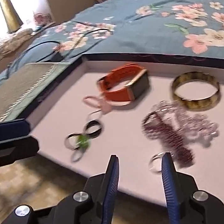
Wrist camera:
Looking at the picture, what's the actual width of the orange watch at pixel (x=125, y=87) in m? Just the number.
0.063

